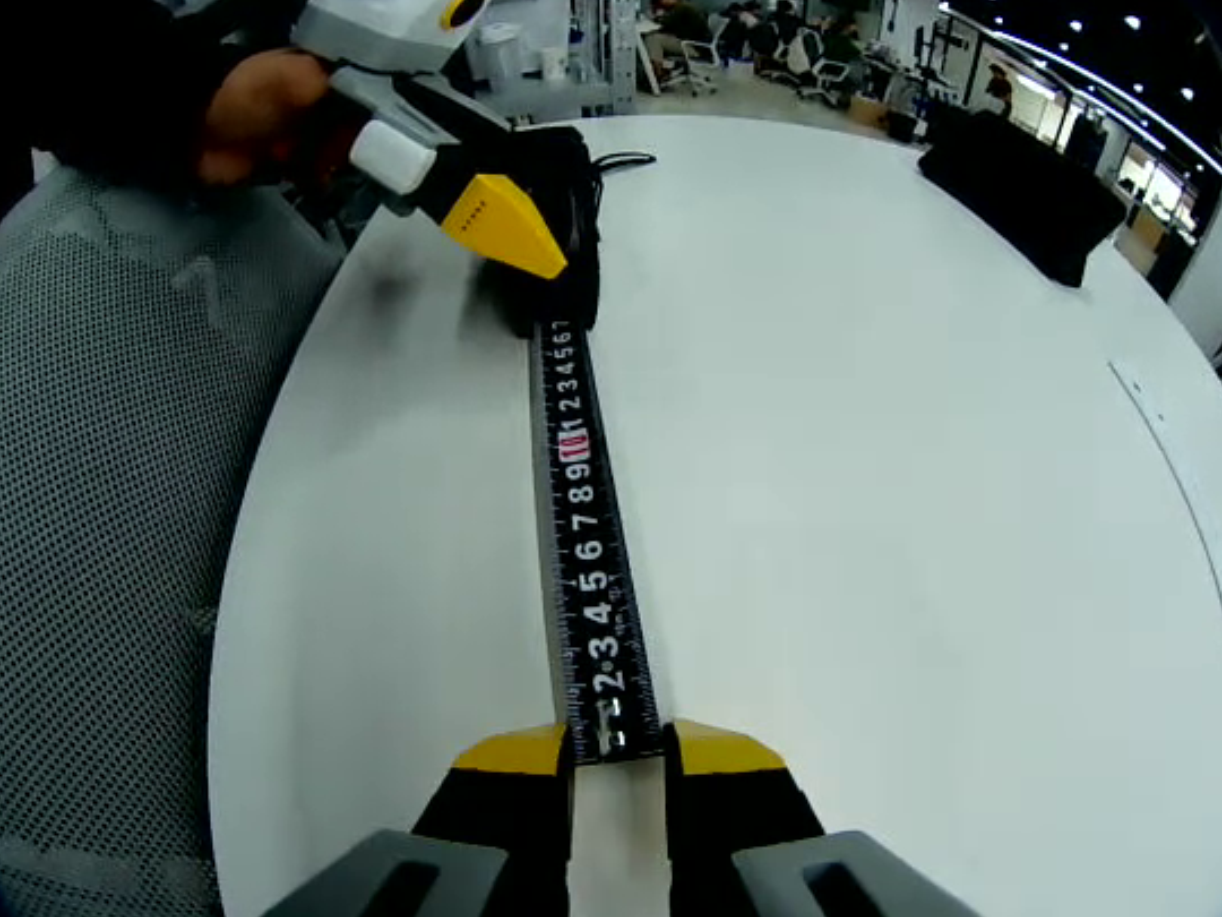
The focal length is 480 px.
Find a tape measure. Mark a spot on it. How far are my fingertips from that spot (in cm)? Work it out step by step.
Where the fingertips would meet: pixel (618, 719), depth ~ 12.5 cm
Tape measure: pixel (594, 621), depth ~ 12.9 cm
Ahead = object depth - fingertip depth = 12.9 - 12.5 = 0.4 cm
Right of the fingertips ~ -0.7 cm
Down from the fingertips ~ -2.9 cm
Straight-line distance = sqrt(ahead**2 + right**2 + down**2) = sqrt(0.4**2 + (-0.7)**2 + (-2.9)**2) = 3.0 cm
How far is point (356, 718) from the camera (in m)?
0.13
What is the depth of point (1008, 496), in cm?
16.0
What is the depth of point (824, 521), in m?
0.16
